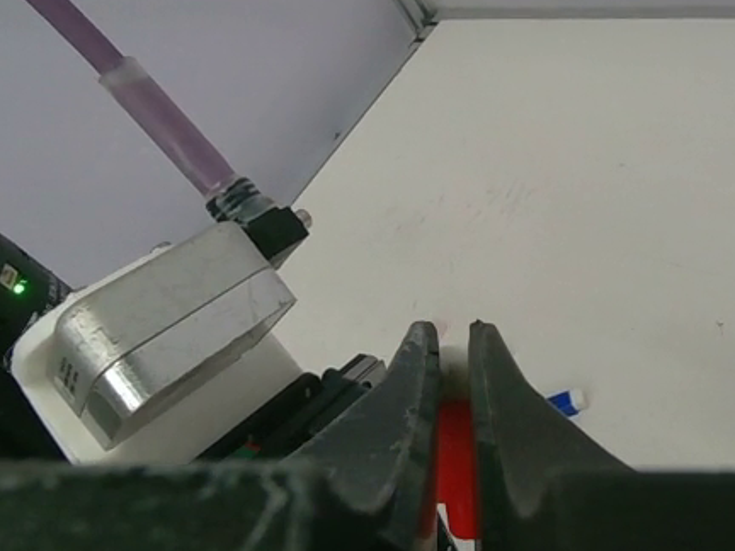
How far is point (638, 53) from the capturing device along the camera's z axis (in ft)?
2.10

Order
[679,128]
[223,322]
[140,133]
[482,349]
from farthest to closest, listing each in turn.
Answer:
[140,133] > [679,128] > [223,322] > [482,349]

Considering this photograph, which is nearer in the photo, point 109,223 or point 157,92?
point 157,92

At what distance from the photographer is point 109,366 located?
145 millimetres

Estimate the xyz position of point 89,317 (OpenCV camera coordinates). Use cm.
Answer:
(-5.2, 0.8, 14.8)

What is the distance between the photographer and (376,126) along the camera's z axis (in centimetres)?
80.8

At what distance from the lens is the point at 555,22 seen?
2.431 feet

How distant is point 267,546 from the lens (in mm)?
34

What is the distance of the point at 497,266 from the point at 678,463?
22.1 cm

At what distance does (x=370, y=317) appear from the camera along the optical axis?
0.63 m

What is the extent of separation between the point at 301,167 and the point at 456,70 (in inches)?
8.99

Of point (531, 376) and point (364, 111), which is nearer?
point (531, 376)

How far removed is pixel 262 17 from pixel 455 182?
1.034ft

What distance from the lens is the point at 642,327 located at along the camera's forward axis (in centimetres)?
47.5

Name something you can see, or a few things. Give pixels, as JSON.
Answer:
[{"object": "small blue cap", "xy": [567, 402]}, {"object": "red pen cap", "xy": [453, 460]}]

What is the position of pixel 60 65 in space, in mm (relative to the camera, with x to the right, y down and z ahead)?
(-281, -195, 714)

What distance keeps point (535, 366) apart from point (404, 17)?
58.7cm

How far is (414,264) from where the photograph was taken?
2.096 ft
